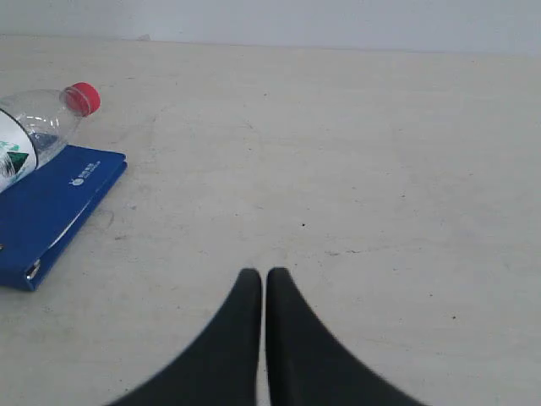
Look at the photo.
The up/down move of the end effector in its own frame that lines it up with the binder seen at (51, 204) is 62 millimeters down.
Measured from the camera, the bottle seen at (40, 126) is 358 millimeters away.
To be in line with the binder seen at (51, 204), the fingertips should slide 175 millimeters left.
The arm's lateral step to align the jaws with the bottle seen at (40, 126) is 192 millimeters left.
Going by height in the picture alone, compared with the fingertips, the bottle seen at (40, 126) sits higher.
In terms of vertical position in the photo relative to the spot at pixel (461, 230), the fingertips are further down.
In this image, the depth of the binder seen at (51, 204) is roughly 343 millimeters.
